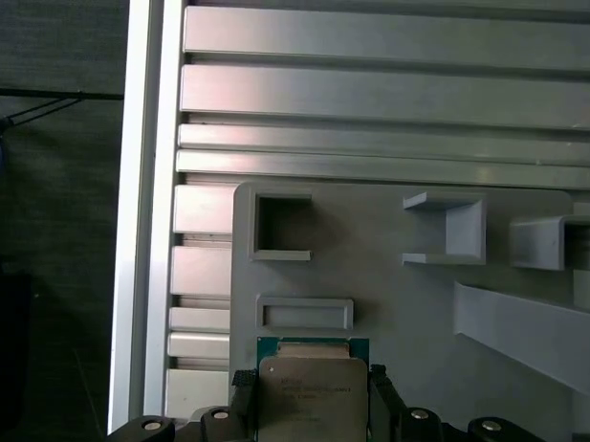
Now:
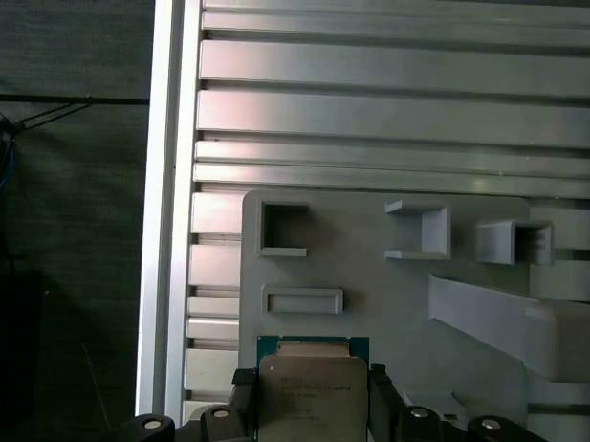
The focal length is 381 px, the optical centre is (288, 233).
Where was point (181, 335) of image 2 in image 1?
[161, 353]
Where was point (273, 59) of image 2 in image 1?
[270, 29]
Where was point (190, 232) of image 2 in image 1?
[173, 231]
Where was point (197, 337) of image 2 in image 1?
[180, 355]
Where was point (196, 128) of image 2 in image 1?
[180, 110]
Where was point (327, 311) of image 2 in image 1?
[334, 326]
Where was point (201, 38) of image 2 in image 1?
[185, 4]
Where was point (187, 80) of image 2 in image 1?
[170, 54]
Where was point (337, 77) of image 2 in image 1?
[344, 50]
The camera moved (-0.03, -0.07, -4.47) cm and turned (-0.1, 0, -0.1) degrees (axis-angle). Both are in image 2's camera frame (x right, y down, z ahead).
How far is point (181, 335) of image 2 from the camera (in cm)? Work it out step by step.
In image 1: (161, 353)
Lens distortion: small
With the camera's turn undone = (161, 353) rotated by (0.1, 0, 0.1) degrees = (161, 352)
Parallax in x = 161 - 181 = -20 px
Pixels from centre = 161 - 288 = -127 px
Depth = (focal length * move right - pixels from centre * move ahead) / parallax = (381 * (-0.03) - (-127) * (-4.47)) / (-20) = (-11.43 - 567.69) / (-20) = -579.12 / (-20) = 29.0 cm
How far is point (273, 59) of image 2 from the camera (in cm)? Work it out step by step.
In image 1: (270, 29)
Lens distortion: small
With the camera's turn undone = (270, 29) rotated by (0.1, 0, 0.1) degrees = (270, 28)
Parallax in y = 28 - 59 = -31 px
Pixels from centre = 28 - 233 = -205 px
Depth = (focal length * move down - pixels from centre * move ahead) / parallax = (381 * (-0.07) - (-205) * (-4.47)) / (-31) = (-26.67 - 916.35) / (-31) = -943.02 / (-31) = 30.4 cm
